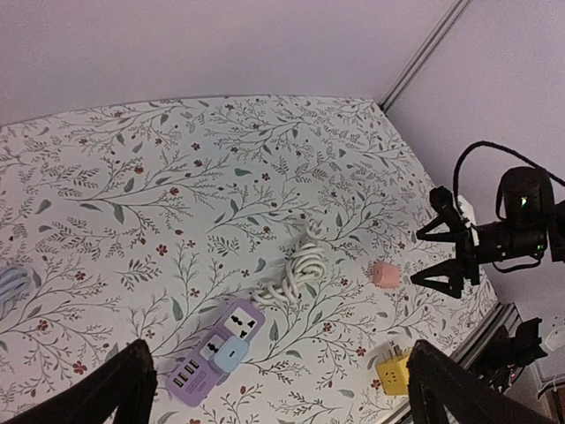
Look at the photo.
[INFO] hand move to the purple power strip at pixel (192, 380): Left: 10.6 centimetres / down: 23.3 centimetres / forward: 13.4 centimetres.
